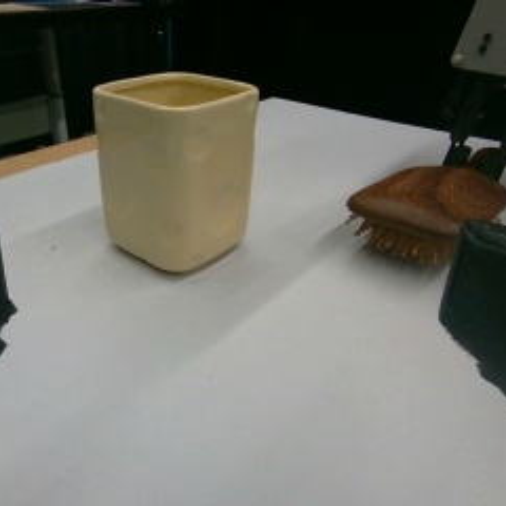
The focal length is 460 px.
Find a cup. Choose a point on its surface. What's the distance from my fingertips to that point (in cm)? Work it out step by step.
Where the fingertips would meet: pixel (232, 261), depth ≈ 11.2 cm
Cup: pixel (173, 117), depth ≈ 24.1 cm
Ahead = object depth - fingertip depth = 24.1 - 11.2 = 12.9 cm
Right of the fingertips ≈ -1.9 cm
Down from the fingertips ≈ -7.4 cm
Straight-line distance = sqrt(ahead^2 + right^2 + down^2) = sqrt(12.9^2 + (-1.9)^2 + (-7.4)^2) = 15.0 cm
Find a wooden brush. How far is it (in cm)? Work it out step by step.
Pixel: (414, 207)
Opposite edges: (351, 215), (496, 215)
Apparent span = 496 - 351 = 145 px
Actual span ≈ 9.5 cm
Distance = focal length * actual span / apparent span = 460 * 9.5 / 145 = 30.1 cm
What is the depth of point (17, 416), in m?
0.205
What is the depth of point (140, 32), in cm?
231.7
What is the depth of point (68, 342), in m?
0.248
